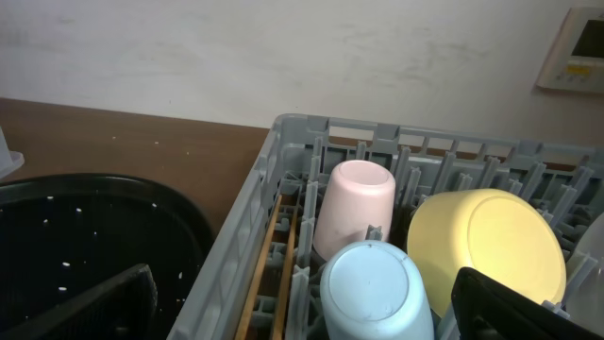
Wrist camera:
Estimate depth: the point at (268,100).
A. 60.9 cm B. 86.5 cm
A. 60.9 cm
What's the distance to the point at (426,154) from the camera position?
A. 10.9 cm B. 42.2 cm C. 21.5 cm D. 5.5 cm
B. 42.2 cm
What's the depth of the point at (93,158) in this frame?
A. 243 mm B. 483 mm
B. 483 mm
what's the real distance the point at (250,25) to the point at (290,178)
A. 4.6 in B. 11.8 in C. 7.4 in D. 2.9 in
B. 11.8 in
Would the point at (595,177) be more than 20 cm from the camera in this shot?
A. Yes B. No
A. Yes
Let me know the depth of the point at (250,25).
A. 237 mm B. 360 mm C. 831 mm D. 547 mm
D. 547 mm
